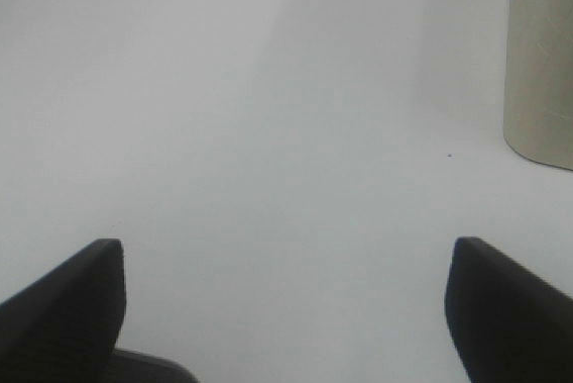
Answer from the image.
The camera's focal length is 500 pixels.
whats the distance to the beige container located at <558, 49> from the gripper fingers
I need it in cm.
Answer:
Around 32.8 centimeters
